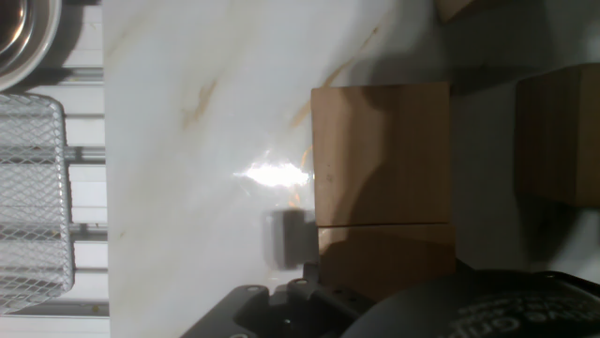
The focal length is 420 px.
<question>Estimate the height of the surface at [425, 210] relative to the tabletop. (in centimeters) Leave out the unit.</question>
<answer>5.9</answer>
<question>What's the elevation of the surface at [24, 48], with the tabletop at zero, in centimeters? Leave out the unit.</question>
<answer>1.7</answer>
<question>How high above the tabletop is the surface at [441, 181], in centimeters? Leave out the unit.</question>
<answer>5.9</answer>
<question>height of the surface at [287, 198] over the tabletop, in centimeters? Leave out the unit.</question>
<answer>0.0</answer>
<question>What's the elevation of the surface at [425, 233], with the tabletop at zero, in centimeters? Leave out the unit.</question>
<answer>5.9</answer>
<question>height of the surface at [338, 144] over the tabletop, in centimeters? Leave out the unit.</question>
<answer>5.8</answer>
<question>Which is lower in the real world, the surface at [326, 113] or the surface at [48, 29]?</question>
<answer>surface at [48, 29]</answer>
